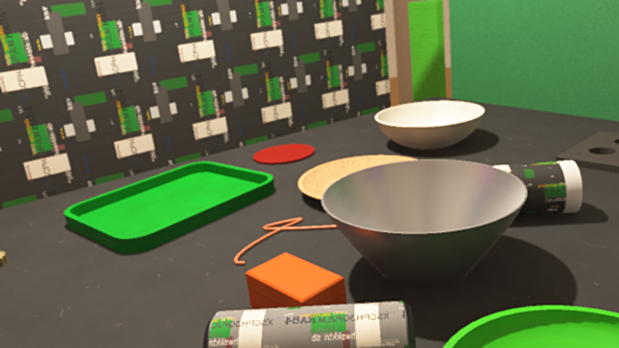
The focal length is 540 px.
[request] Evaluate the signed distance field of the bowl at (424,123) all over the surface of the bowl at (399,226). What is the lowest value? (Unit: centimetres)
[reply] 22.8
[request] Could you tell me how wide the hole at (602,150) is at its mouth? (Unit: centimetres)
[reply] 3.2
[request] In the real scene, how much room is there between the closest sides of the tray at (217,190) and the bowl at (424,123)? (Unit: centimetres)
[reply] 19.5
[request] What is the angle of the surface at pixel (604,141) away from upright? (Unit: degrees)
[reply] 90
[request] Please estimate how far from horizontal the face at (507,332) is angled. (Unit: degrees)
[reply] 42
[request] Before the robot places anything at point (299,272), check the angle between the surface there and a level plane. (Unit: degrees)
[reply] 0
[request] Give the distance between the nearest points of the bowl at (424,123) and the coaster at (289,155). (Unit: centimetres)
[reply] 11.1
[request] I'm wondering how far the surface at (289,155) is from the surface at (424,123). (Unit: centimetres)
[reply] 23.5
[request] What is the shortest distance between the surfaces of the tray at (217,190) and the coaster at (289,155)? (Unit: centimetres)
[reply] 6.4
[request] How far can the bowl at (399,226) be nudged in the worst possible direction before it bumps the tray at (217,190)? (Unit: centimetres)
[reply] 19.0
